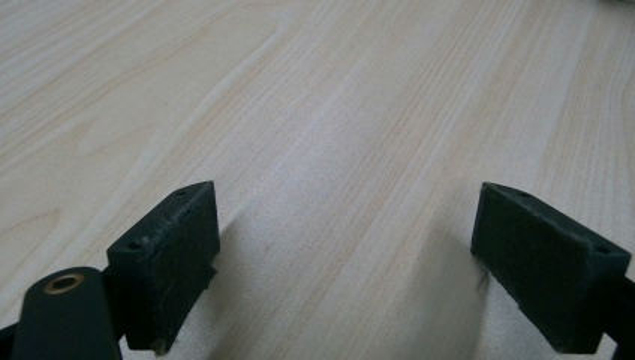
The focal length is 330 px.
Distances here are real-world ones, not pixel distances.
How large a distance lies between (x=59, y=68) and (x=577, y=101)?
0.221 m

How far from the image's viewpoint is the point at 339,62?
14.3 cm

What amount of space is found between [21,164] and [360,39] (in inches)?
5.69

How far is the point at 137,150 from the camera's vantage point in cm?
12.1

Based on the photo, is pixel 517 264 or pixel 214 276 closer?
pixel 517 264

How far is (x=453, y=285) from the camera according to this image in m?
0.099

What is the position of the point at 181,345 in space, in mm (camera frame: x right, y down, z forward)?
(-38, 46, 90)

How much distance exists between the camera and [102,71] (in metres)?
0.140

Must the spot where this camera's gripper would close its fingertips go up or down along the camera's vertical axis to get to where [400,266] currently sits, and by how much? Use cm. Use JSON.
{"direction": "down", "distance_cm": 1.9}

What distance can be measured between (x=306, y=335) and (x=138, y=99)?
112 millimetres

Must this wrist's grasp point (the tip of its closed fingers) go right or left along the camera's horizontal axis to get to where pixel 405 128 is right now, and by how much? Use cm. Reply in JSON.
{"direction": "right", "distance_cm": 2.5}

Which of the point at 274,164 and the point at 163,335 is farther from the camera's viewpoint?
the point at 274,164

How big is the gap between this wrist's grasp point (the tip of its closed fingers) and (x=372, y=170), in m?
0.016

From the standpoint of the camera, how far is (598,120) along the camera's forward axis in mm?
129

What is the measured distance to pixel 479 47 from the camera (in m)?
0.150

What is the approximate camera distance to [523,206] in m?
0.074

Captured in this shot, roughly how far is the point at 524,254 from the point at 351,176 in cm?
5.9

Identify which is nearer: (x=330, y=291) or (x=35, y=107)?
(x=330, y=291)

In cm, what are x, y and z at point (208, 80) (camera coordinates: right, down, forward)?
(-4.6, -4.2, 13.7)

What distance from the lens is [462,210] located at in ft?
0.363

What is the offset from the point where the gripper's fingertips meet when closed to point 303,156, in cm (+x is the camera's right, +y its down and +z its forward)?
(-1.5, -1.6, 0.7)

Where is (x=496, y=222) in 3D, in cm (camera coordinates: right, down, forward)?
(4.5, 1.1, 8.2)

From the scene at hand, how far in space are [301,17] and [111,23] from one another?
91mm

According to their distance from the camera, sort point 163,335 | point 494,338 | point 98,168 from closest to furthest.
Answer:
1. point 163,335
2. point 494,338
3. point 98,168

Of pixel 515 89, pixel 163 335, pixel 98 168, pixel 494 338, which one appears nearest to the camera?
pixel 163 335

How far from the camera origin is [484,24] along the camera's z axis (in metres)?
0.158
